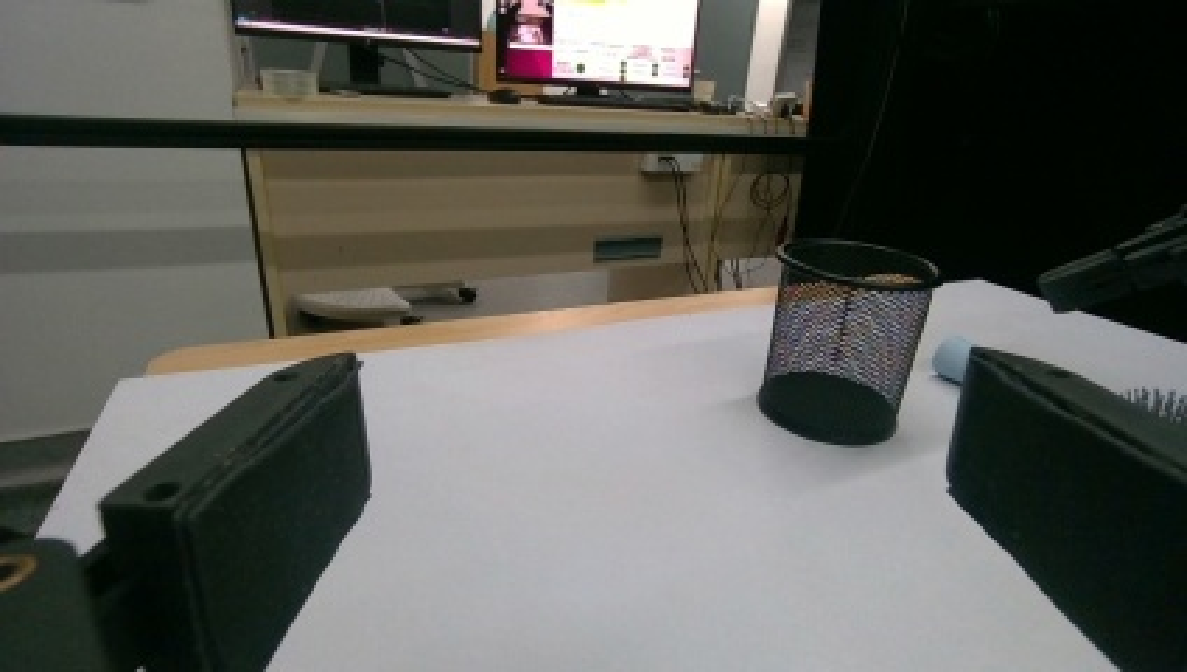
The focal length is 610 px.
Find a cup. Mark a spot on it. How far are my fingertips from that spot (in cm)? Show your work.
Where the fingertips would meet: at (646, 375), depth ~ 11.4 cm
Cup: at (855, 287), depth ~ 30.8 cm
Ahead = object depth - fingertip depth = 30.8 - 11.4 = 19.4 cm
Right of the fingertips ~ 12.3 cm
Down from the fingertips ~ -3.2 cm
Straight-line distance = sqrt(ahead**2 + right**2 + down**2) = sqrt(19.4**2 + 12.3**2 + (-3.2)**2) = 23.2 cm
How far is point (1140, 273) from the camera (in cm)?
34.5
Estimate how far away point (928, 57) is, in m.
1.421
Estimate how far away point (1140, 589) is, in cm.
6.2
